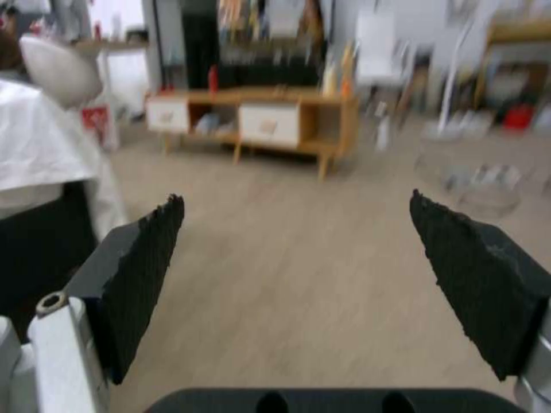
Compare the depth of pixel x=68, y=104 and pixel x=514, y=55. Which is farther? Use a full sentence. Between pixel x=514, y=55 and pixel x=68, y=104, the one that lies farther from the camera is pixel x=514, y=55.
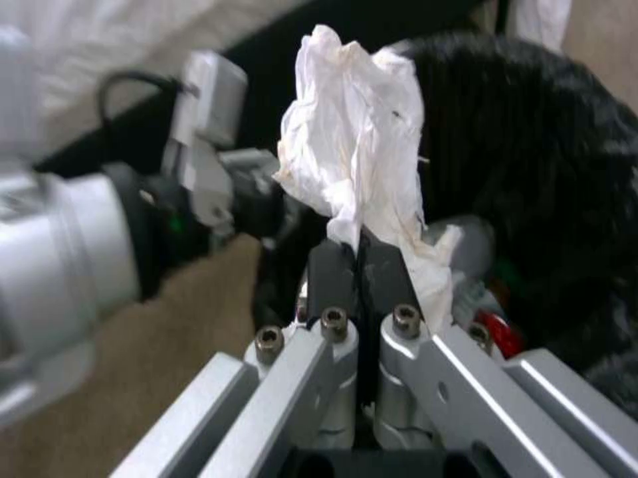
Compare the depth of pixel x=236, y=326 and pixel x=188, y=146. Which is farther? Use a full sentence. Between pixel x=188, y=146 and pixel x=236, y=326, the one that lies farther from the camera is pixel x=236, y=326.
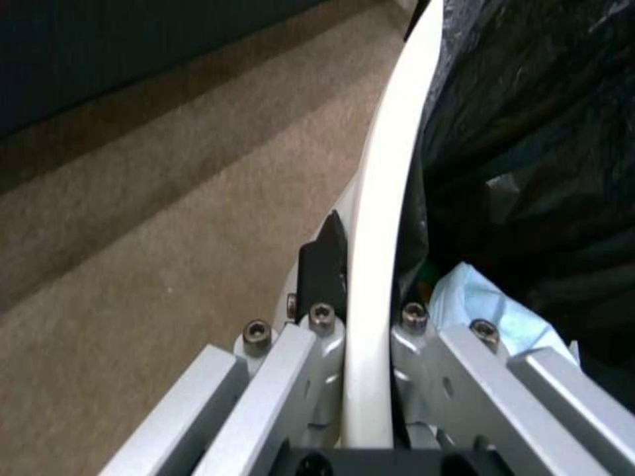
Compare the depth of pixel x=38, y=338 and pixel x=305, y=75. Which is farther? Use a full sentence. Between pixel x=305, y=75 and pixel x=38, y=338, the one that lies farther from the camera is pixel x=305, y=75.
